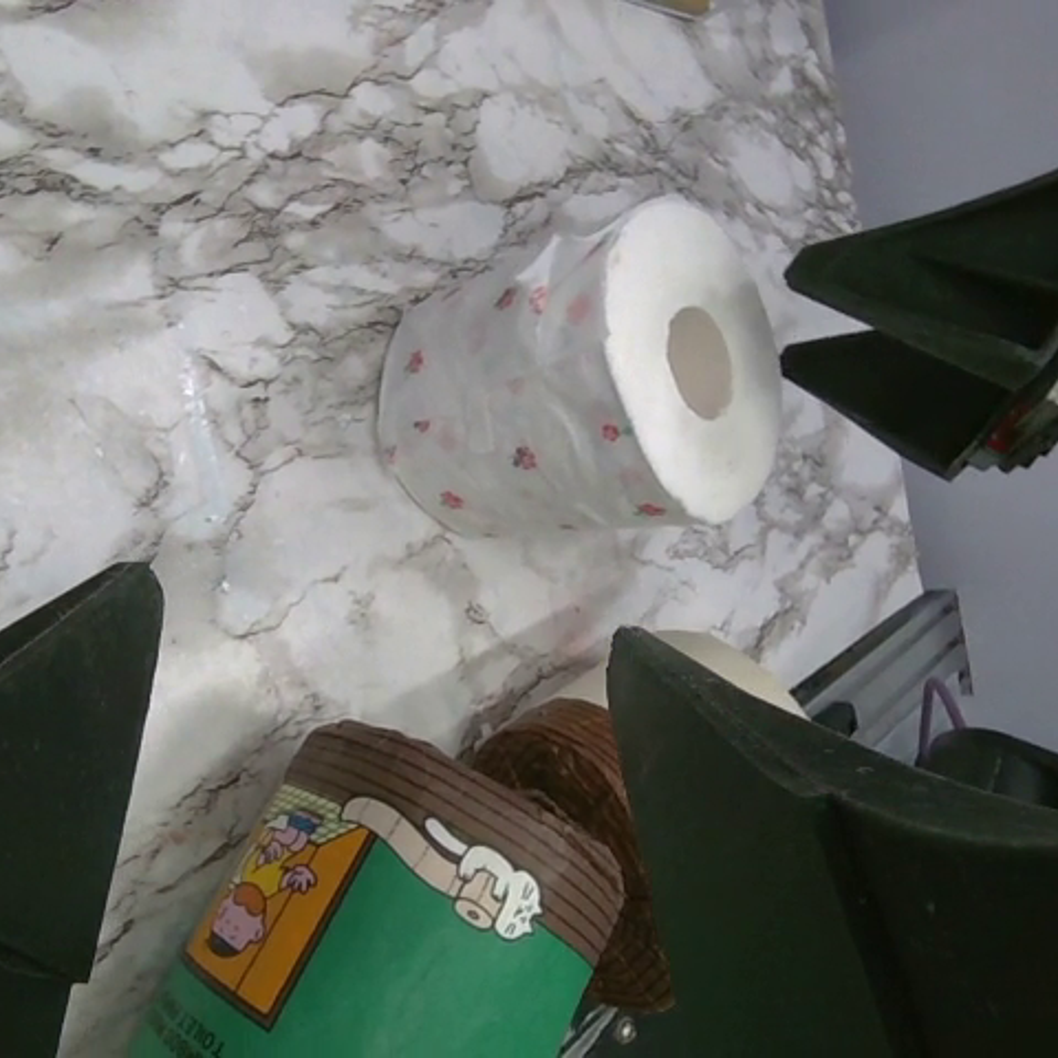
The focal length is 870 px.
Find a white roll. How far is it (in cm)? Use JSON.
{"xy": [589, 384], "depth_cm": 26.8}
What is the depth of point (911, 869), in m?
0.069
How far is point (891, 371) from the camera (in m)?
0.350
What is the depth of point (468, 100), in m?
0.396
